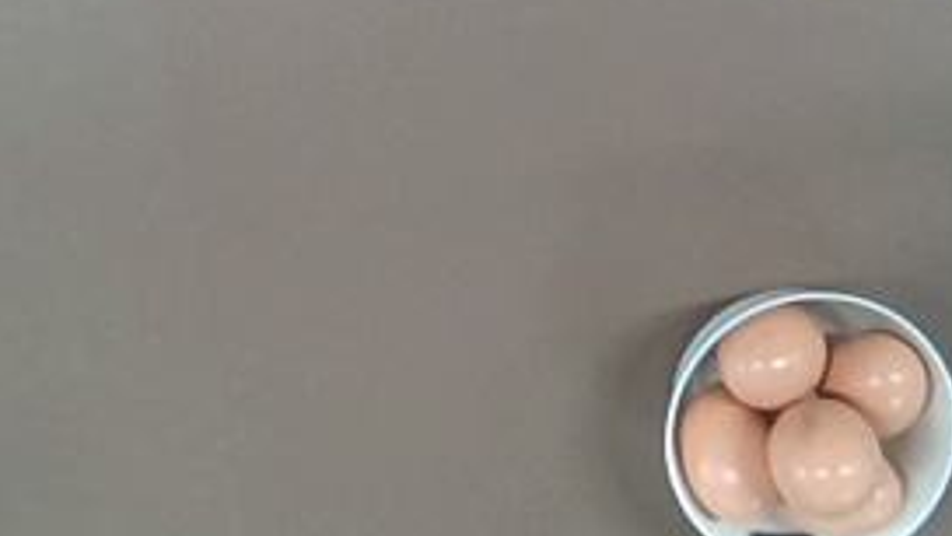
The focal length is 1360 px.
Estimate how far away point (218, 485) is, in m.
0.579
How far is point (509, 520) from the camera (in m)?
0.583
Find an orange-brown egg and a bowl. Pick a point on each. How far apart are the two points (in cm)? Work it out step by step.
Orange-brown egg: at (715, 439), depth ≈ 53.5 cm
Bowl: at (925, 450), depth ≈ 53.6 cm
Offset in the image plane ≈ 8.4 cm
Depth offset = 53.6 - 53.5 = 0.1 cm
Total distance = √(offset in the image plane² + depth offset²) = √(8.4² + 0.1²) = 8.4 cm
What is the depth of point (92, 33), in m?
0.554
